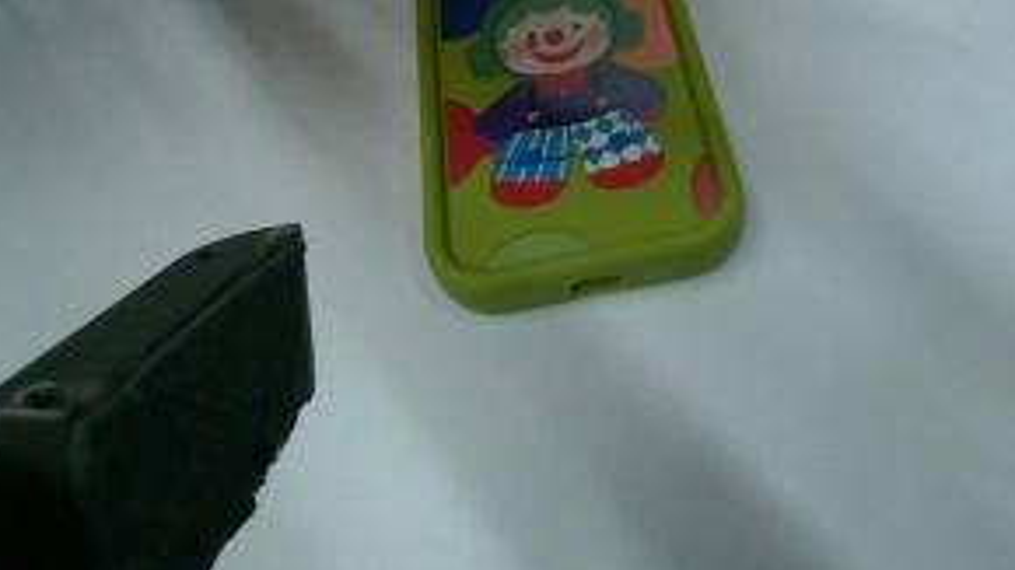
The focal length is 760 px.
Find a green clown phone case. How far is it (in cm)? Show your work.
Position in the image: (579, 166)
Edges: (425, 130), (702, 68)
Span in pixels = sqrt((702 - 425)^2 + (130 - 68)^2) = 284 px
Physical span: about 7.3 cm
Distance from the camera = focal length * physical span / span in pixels = 760 * 7.3 / 284 = 19.5 cm
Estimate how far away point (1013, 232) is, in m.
0.174
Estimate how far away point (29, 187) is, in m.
0.221
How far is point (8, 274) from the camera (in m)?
0.206
